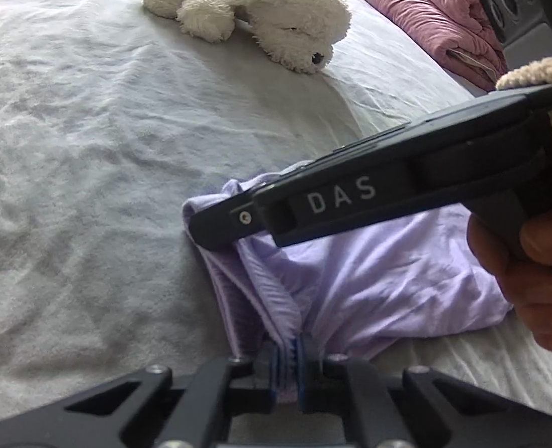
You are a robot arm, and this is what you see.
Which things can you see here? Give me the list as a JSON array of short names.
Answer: ["purple cloth", "white stuffed animal", "pink bedding", "grey sheet", "black handheld device", "hand", "black gripper"]
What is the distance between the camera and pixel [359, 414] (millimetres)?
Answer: About 69 mm.
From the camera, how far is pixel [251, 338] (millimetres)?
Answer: 155 mm or so.
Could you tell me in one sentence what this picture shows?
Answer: A black gripper and a hand-held black device marked DAS are both at a crumpled light purple cloth on a grey sheet, with a fluffy white stuffed animal and pink bedding behind.
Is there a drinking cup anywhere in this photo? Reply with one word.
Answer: No
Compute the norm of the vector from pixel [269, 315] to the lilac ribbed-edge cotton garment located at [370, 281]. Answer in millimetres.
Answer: Just about 79 mm.
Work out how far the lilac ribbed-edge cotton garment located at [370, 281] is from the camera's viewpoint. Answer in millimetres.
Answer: The depth is 207 mm.
